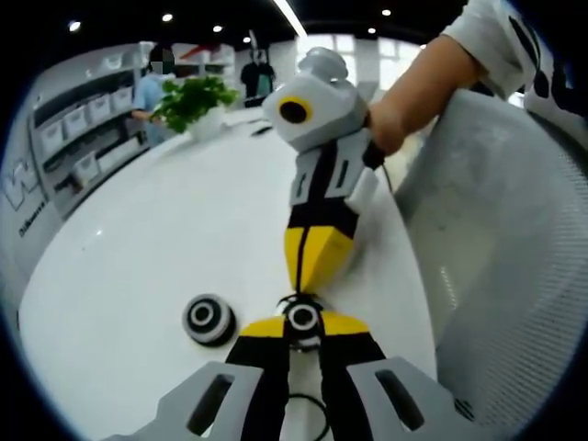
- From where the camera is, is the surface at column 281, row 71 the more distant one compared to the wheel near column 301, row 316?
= Yes.
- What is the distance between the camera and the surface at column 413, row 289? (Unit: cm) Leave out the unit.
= 14.4
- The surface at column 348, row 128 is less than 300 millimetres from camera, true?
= Yes.
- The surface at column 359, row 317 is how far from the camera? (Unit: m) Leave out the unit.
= 0.134
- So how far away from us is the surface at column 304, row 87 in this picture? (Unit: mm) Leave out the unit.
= 109
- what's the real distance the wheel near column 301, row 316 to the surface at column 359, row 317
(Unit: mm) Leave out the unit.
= 48
